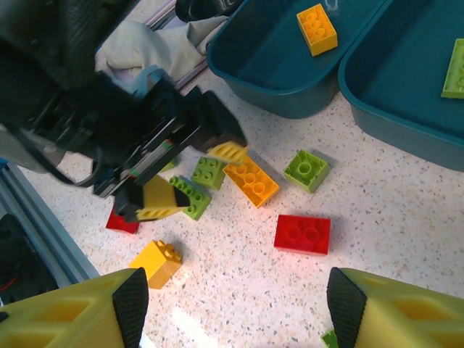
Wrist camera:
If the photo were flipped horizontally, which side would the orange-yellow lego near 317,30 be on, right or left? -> left
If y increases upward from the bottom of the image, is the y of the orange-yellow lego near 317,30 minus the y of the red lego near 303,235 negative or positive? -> positive
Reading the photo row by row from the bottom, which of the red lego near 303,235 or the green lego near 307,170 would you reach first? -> the red lego
